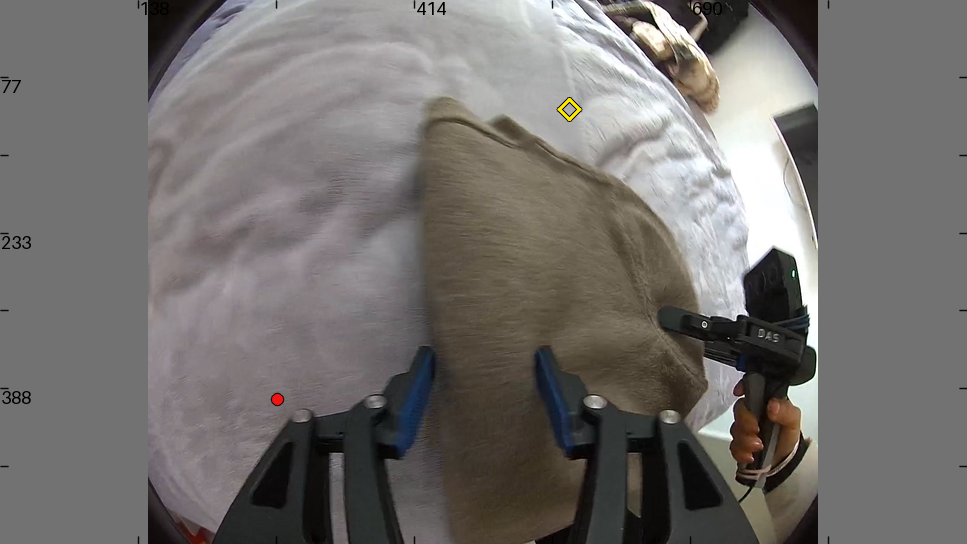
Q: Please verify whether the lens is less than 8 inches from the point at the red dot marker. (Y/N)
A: Y.
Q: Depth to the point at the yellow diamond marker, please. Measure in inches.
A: 8.6 inches.
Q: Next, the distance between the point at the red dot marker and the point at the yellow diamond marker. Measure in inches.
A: 13.6 inches.
